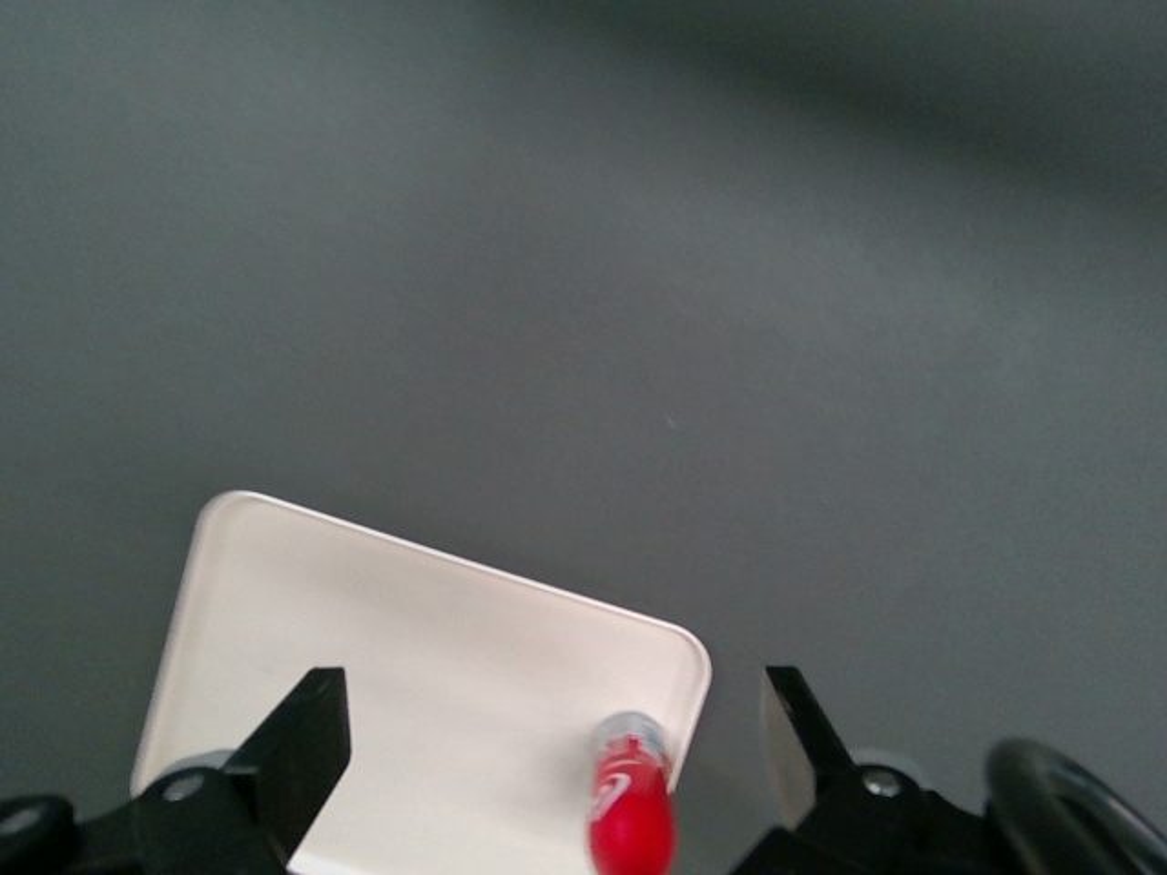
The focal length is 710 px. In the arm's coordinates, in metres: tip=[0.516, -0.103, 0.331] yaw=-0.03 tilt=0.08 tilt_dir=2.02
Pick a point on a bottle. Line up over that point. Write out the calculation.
Bottle: pixel (629, 821)
Spot straight below the gripper: (598, 485)
Gap right in the picture ≈ 0.018 m
Gap up in the picture ≈ -0.176 m
Picture right, in the arm's axes = (cos(yaw), sin(yaw)) = (cos(-0.03), sin(-0.03)) = (1.000, -0.030)
Picture up, in the arm's axes = (-sin(yaw), cos(yaw)) = (0.030, 1.000)
Move = gap right * picture right + gap up * picture up = 0.018 * (1.000, -0.030) + (-0.176) * (0.030, 1.000) = (0.013, -0.177) m
Target = tip + move = (0.516, -0.103) + (0.013, -0.177) = (0.529, -0.280) m
Distance to move = sqrt(0.013^2 + (-0.177)^2) = 0.177 m
Lined up before moving (within 0.02 m)? 0.177 >= 0.02, so no
